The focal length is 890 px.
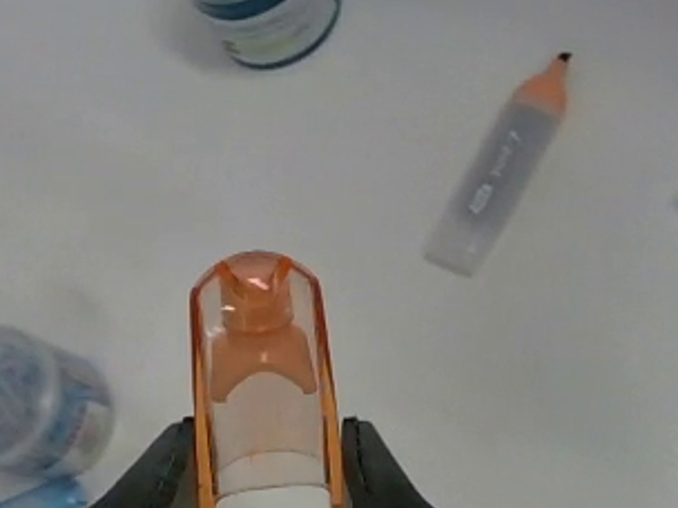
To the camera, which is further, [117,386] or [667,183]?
[117,386]

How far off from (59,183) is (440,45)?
197 mm

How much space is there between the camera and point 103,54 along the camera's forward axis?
46.1 centimetres

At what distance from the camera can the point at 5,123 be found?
1.520 feet

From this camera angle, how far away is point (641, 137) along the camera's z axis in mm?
363

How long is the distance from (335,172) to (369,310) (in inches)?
2.66

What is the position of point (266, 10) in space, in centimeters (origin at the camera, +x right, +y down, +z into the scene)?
(-3.2, -10.4, 38.8)

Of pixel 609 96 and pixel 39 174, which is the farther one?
pixel 39 174

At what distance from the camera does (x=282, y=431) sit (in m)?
0.137

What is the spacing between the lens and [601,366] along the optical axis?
33.3cm

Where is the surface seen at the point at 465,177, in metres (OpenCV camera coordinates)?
(0.052, -0.032, 0.376)

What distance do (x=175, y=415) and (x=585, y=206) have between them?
192 millimetres

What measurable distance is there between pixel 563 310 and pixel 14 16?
0.339 meters

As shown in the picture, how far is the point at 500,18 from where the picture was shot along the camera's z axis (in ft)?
1.322

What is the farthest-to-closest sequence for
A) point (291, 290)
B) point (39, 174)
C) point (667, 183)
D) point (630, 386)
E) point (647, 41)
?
point (39, 174) → point (647, 41) → point (667, 183) → point (630, 386) → point (291, 290)

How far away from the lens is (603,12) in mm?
390

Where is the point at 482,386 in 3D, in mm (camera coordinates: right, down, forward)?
(56, 52, 343)

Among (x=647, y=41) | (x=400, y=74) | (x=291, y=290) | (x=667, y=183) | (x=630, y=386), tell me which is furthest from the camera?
(x=400, y=74)

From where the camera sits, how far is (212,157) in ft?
1.372

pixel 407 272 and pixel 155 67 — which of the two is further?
pixel 155 67

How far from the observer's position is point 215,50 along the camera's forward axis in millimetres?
441

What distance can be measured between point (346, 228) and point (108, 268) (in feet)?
0.382

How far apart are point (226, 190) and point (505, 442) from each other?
171 millimetres
